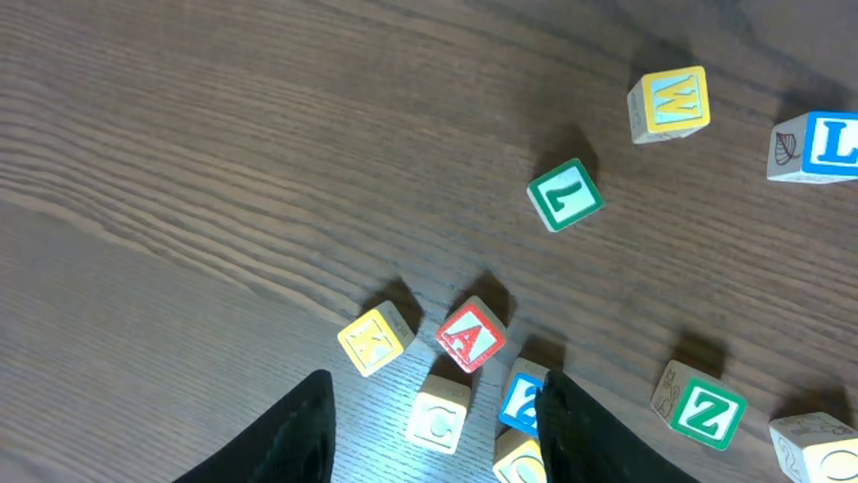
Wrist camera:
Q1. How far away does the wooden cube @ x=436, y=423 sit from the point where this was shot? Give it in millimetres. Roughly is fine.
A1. It's roughly 245 millimeters from the lens.

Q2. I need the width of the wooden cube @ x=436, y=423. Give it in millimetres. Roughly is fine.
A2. My estimate is 29 millimeters.

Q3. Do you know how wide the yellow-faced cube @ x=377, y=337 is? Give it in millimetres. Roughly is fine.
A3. It's about 38 millimeters across.

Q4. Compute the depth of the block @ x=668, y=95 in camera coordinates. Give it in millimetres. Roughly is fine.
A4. 219 millimeters or so.

